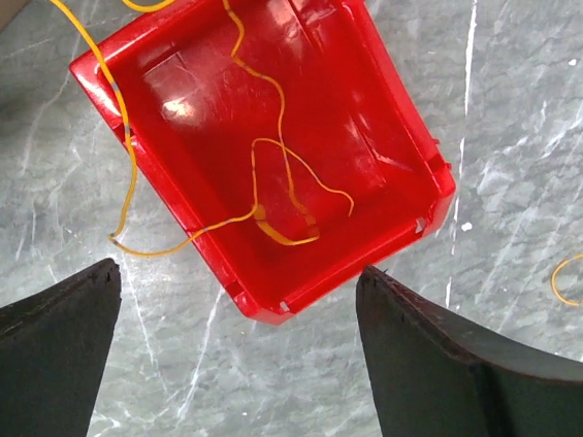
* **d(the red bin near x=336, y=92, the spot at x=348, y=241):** 9 centimetres
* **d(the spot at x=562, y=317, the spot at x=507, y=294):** 5 centimetres
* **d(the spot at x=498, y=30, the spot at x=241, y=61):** 16 centimetres
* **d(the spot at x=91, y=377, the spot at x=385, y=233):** 18 centimetres
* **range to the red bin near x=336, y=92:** 27 centimetres
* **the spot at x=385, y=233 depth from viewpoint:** 25 centimetres
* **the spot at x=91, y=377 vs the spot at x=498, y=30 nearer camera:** the spot at x=91, y=377
